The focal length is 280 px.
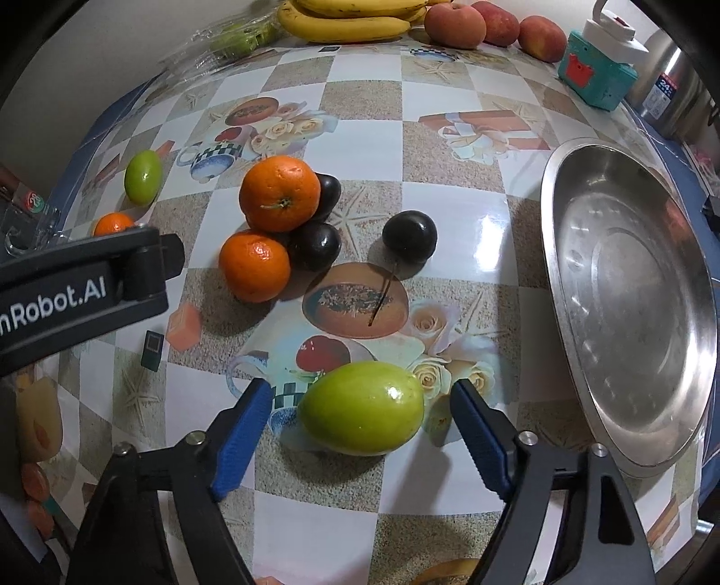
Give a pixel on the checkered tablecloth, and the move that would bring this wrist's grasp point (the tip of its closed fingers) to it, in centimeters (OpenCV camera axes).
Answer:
(360, 140), offset (0.0, -15.0, 3.1)

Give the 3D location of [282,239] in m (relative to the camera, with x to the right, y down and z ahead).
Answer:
(-0.035, -0.033, 0.123)

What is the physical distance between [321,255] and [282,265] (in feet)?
0.06

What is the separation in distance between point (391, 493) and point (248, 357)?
9.9 cm

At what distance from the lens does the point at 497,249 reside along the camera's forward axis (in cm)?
13.6

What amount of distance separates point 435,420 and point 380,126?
0.612 ft

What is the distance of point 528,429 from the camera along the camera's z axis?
4.41 inches

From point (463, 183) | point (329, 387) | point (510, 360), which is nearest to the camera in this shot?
point (329, 387)

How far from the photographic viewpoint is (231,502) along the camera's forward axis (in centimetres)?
11.4

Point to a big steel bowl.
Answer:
(630, 293)

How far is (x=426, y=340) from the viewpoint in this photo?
12.9cm

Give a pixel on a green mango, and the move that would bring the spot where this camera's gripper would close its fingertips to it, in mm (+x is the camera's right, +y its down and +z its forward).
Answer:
[361, 408], offset (0, -2, -37)

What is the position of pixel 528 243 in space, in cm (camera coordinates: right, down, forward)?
(9.8, -3.8, 13.4)

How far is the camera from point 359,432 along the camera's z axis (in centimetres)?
9.2

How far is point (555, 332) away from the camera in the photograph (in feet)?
0.40

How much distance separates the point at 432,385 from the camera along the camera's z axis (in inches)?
4.85

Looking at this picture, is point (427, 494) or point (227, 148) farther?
point (227, 148)

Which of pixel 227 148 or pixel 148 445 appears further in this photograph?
pixel 227 148

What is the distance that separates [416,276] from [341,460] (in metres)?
0.10

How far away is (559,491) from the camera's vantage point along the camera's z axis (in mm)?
99
